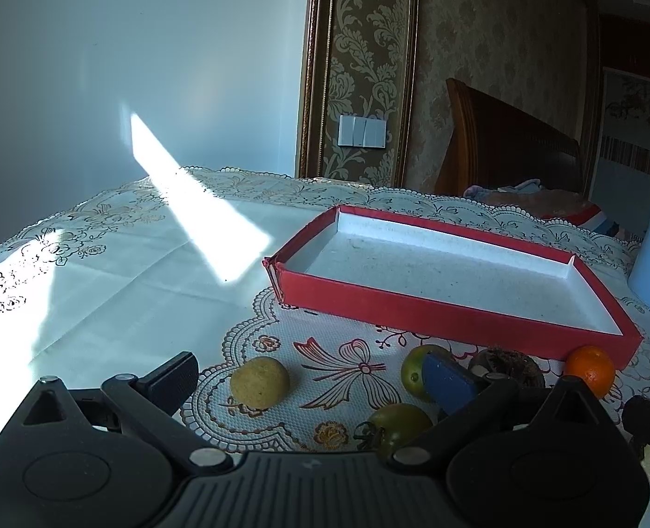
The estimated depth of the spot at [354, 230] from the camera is 0.418 metres.
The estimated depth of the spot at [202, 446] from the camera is 0.062 metres.
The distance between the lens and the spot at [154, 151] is 0.765 metres.
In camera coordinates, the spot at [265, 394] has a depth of 0.164 metres.
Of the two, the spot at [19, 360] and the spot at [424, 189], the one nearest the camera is the spot at [19, 360].
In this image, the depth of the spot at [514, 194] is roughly 1.214 metres.
